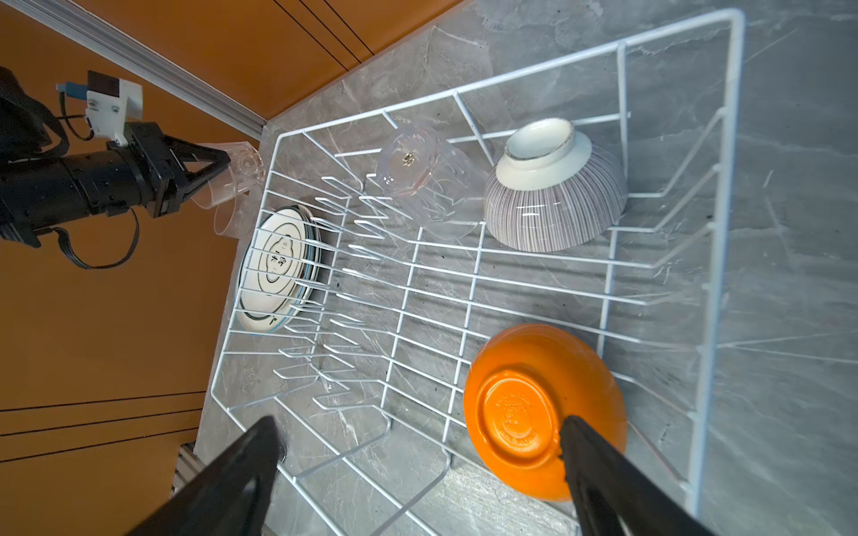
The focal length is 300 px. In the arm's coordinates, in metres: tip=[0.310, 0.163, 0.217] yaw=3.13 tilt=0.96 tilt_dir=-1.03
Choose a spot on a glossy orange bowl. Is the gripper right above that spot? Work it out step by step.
Glossy orange bowl: at (537, 376)
Going straight down, the gripper lands at: (533, 394)
Offset right in the image: about 0.003 m
Offset up in the image: about 0.010 m
Image right, in the arm's axes = (cos(yaw), sin(yaw)) = (cos(3.13), sin(3.13)) = (-1.000, 0.012)
Image up, in the arm's axes = (-sin(yaw), cos(yaw)) = (-0.012, -1.000)
Move = offset right * image right + offset up * image up = 0.003 * (-1.000, 0.012) + 0.010 * (-0.012, -1.000) = (-0.003, -0.010) m
Target = tip + move = (0.310, 0.163) + (-0.003, -0.010) = (0.307, 0.153) m
Distance to move = sqrt((-0.003)^2 + (-0.010)^2) = 0.010 m
Lined up (within 0.02 m)? 0.010 < 0.02, so yes
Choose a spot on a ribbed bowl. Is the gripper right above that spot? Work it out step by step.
Ribbed bowl: at (552, 218)
Going straight down, the gripper lands at: (533, 394)
Offset right in the image: about 0.024 m
Offset up in the image: about 0.110 m
Image right, in the arm's axes = (cos(yaw), sin(yaw)) = (cos(3.13), sin(3.13)) = (-1.000, 0.012)
Image up, in the arm's axes = (-sin(yaw), cos(yaw)) = (-0.012, -1.000)
Move = offset right * image right + offset up * image up = 0.024 * (-1.000, 0.012) + 0.110 * (-0.012, -1.000) = (-0.025, -0.110) m
Target = tip + move = (0.310, 0.163) + (-0.025, -0.110) = (0.285, 0.053) m
Distance to move = sqrt((-0.025)^2 + (-0.110)^2) = 0.113 m
Lined up (within 0.02 m)? 0.113 >= 0.02, so no
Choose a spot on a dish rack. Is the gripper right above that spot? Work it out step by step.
Dish rack: at (355, 343)
Going straight down, the gripper lands at: (533, 394)
Offset right in the image: about -0.252 m
Offset up in the image: about 0.040 m
Image right, in the arm's axes = (cos(yaw), sin(yaw)) = (cos(3.13), sin(3.13)) = (-1.000, 0.012)
Image up, in the arm's axes = (-sin(yaw), cos(yaw)) = (-0.012, -1.000)
Move = offset right * image right + offset up * image up = -0.252 * (-1.000, 0.012) + 0.040 * (-0.012, -1.000) = (0.252, -0.043) m
Target = tip + move = (0.310, 0.163) + (0.252, -0.043) = (0.562, 0.120) m
Distance to move = sqrt(0.252^2 + (-0.043)^2) = 0.256 m
Lined up (within 0.02 m)? 0.256 >= 0.02, so no
